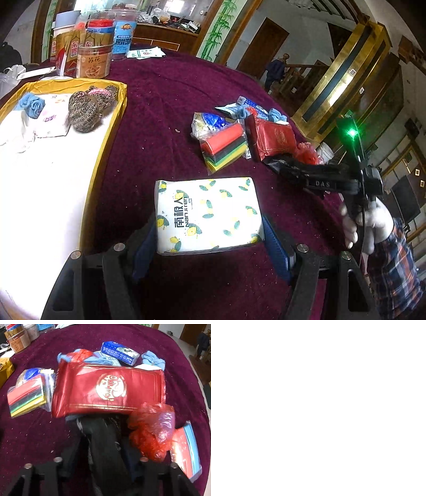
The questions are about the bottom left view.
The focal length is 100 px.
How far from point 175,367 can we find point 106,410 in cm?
25.0

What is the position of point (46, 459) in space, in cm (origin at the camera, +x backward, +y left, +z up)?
(-11.3, 8.0, -6.7)

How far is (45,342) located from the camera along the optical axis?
0.267 metres

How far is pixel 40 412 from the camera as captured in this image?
14.5 centimetres

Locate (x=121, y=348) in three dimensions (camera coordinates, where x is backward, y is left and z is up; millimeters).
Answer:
(-181, -34, 123)

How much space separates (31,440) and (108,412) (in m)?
0.121

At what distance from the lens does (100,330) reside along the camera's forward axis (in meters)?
0.317

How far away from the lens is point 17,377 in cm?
18.1

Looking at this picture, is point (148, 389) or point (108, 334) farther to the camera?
point (108, 334)

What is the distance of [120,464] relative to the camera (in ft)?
0.261

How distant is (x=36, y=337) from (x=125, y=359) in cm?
41.7

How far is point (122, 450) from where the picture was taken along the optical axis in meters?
0.093

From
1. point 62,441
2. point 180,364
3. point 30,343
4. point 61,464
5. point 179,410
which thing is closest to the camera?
point 61,464

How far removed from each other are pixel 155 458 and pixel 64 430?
12.1 centimetres

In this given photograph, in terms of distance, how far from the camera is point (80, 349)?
0.483 ft

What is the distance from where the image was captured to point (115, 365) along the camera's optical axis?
0.592 ft

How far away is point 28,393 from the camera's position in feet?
0.418

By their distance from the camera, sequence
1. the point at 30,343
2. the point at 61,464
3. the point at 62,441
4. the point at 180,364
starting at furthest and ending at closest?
the point at 30,343 > the point at 180,364 > the point at 62,441 > the point at 61,464

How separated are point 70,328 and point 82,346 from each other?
0.703 ft

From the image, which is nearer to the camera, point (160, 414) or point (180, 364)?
point (160, 414)

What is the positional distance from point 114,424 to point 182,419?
135mm

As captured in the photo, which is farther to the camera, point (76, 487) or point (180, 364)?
point (180, 364)

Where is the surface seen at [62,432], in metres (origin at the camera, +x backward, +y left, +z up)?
(-0.133, 0.060, -0.031)
